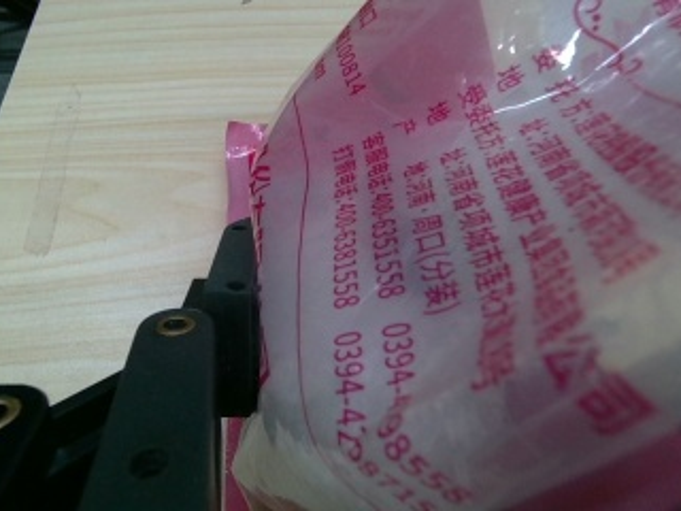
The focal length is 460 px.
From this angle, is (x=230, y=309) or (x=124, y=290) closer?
(x=230, y=309)

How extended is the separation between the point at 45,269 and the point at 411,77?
13.1 centimetres

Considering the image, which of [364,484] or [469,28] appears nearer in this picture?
[364,484]

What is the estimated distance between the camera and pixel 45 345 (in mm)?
134

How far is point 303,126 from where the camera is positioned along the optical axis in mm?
119

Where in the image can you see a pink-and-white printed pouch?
[503,245]

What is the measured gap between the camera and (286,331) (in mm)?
84

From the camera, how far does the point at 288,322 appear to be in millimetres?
85

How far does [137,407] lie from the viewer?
0.06m

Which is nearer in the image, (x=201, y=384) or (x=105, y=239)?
(x=201, y=384)

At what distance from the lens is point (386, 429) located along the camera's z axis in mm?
68

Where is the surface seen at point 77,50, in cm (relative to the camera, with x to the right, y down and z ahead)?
(-12.6, -9.9, 20.9)

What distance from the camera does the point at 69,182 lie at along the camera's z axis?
6.59 inches

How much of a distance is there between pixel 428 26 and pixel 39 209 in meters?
0.15

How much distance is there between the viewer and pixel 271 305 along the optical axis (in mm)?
88

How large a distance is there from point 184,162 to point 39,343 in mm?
83

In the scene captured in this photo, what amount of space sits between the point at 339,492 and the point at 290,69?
186mm

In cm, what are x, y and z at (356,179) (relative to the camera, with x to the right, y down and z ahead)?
(0.3, -1.6, 10.0)
